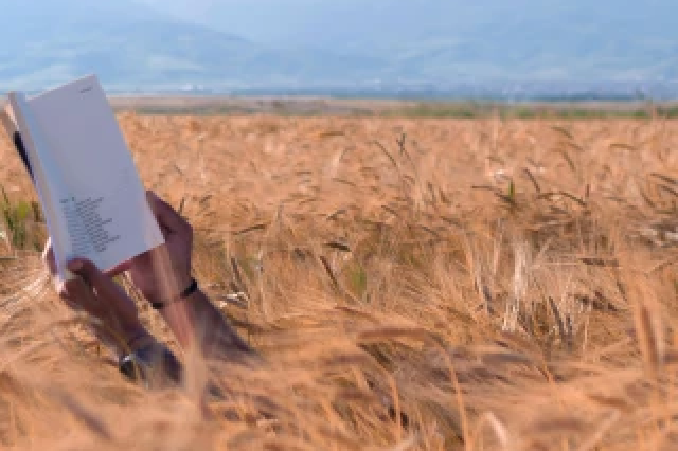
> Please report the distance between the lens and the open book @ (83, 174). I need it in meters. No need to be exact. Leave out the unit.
2.2
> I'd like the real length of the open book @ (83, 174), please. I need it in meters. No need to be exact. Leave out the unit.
0.2
